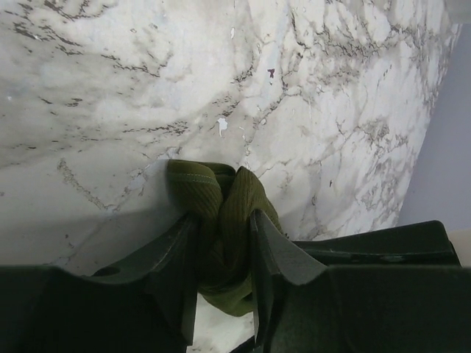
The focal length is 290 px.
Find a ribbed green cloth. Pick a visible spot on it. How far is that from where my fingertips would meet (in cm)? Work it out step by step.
Where the fingertips would meet: at (224, 216), depth ≈ 14.9 cm
Ribbed green cloth: at (221, 195), depth ≈ 14.2 cm
Forward = object depth - fingertip depth = 14.2 - 14.9 = -0.7 cm
Right of the fingertips ≈ -0.1 cm
Down from the fingertips ≈ -1.1 cm
Distance = √(forward² + right² + down²) = √((-0.7)² + (-0.1)² + (-1.1)²) = 1.3 cm
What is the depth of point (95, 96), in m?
0.099
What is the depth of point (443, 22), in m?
0.446
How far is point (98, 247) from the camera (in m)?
0.117
